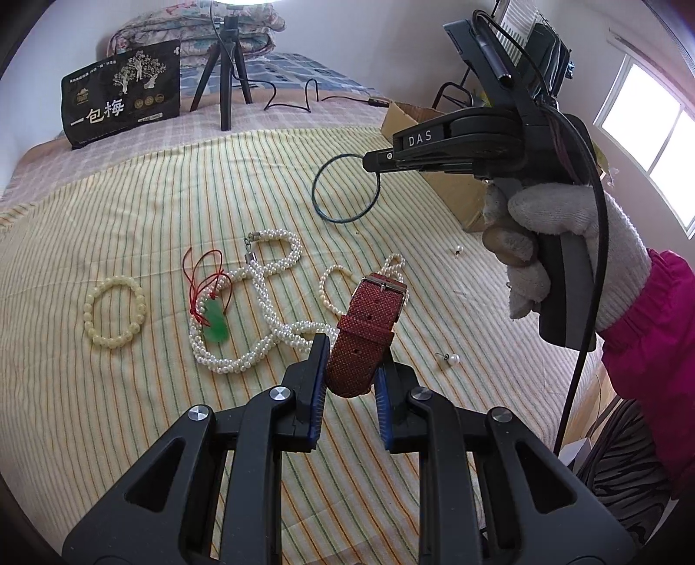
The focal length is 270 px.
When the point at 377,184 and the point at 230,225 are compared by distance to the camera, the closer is the point at 230,225.
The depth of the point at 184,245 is 0.188 meters.
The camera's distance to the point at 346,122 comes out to 0.428 meters.
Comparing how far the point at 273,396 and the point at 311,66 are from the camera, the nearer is the point at 273,396.
